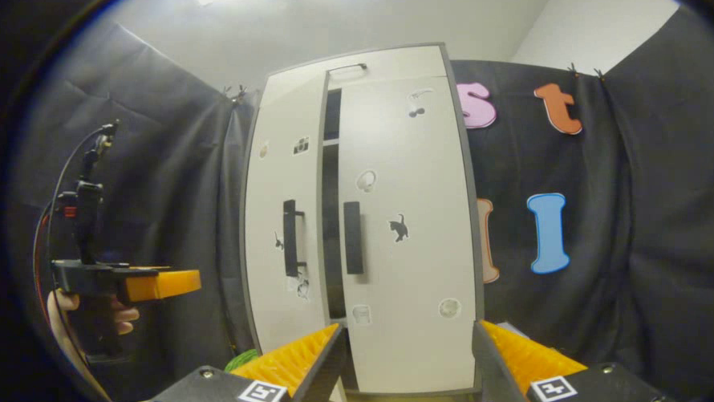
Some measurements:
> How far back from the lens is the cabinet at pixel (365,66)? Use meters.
0.601 m
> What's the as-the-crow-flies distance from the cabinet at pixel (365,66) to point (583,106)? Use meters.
0.895 m
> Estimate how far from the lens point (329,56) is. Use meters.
0.649 m
